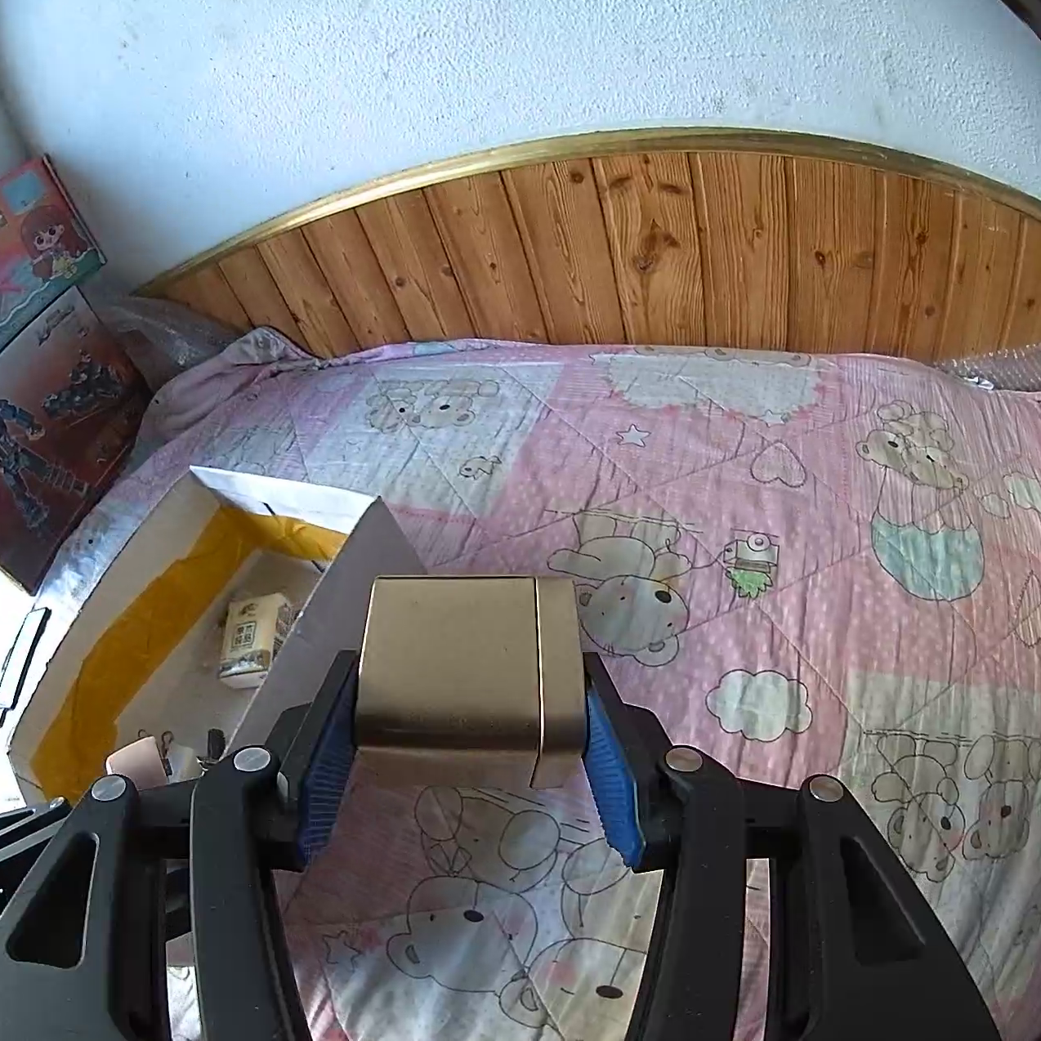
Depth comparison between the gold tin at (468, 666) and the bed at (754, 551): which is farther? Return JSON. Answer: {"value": "bed"}
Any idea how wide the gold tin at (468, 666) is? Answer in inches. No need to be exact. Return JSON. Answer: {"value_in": 2}
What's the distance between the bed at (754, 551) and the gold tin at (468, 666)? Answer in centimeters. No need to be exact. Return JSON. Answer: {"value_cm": 28}
